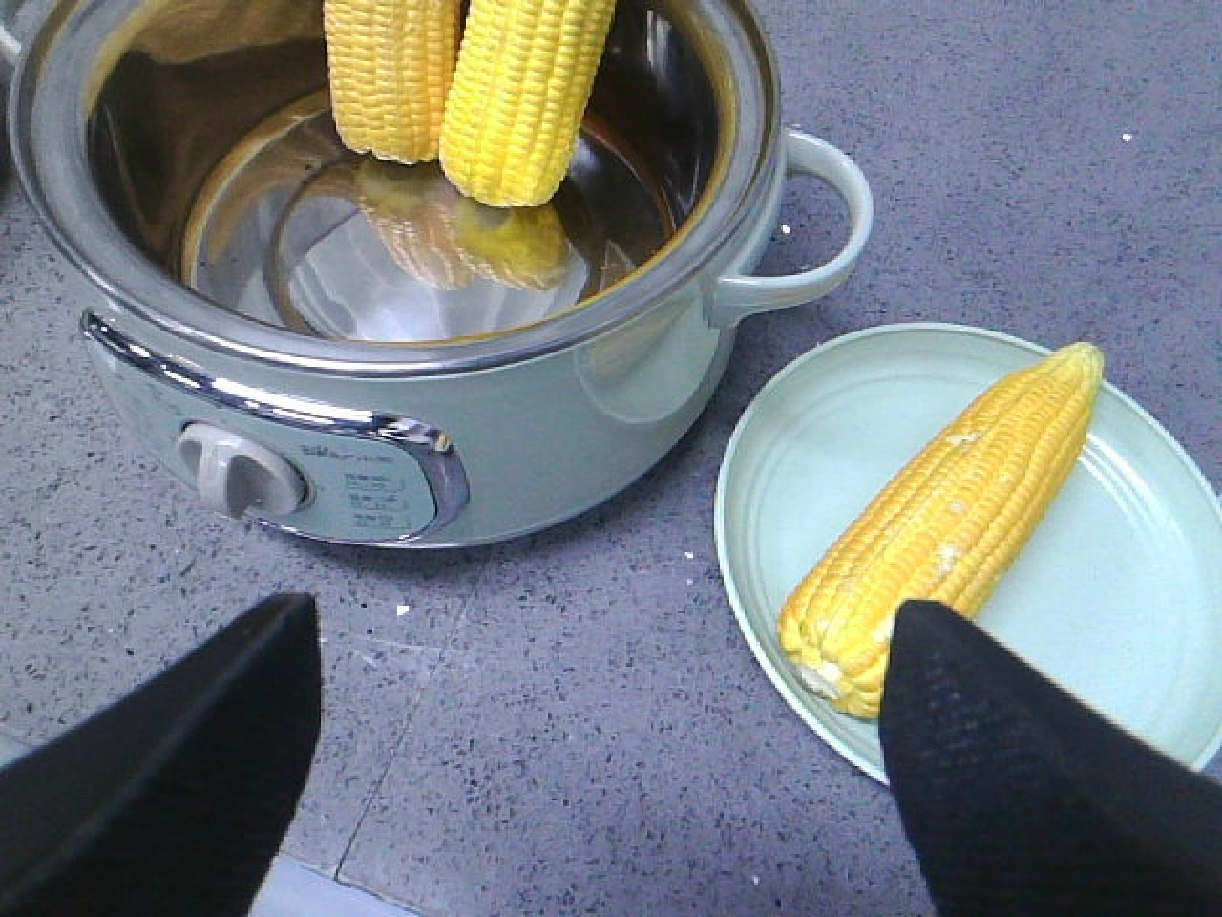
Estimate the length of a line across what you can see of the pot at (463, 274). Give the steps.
Physical span ≈ 21.6 cm
Edge pixels: (86, 274), (848, 274)
Apparent span = 848 − 86 = 762 px
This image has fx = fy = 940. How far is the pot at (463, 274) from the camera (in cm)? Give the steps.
Distance from the camera = focal length × physical span ÷ apparent span = 940 × 21.6 ÷ 762 = 26.6 cm
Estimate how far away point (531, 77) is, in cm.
34.2
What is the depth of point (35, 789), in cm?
7.3
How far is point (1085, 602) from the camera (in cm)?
36.4
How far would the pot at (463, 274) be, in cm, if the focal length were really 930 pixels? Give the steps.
Distance from the camera = focal length × physical span ÷ apparent span = 930 × 21.6 ÷ 762 = 26.4 cm
